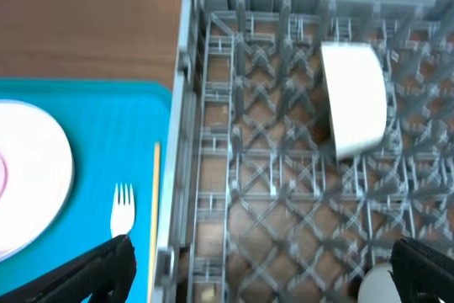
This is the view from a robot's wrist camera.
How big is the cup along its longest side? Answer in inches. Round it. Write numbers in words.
four inches
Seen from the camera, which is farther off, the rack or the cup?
the rack
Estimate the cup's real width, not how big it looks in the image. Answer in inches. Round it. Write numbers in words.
two inches
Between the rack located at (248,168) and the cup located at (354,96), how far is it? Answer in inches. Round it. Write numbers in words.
six inches
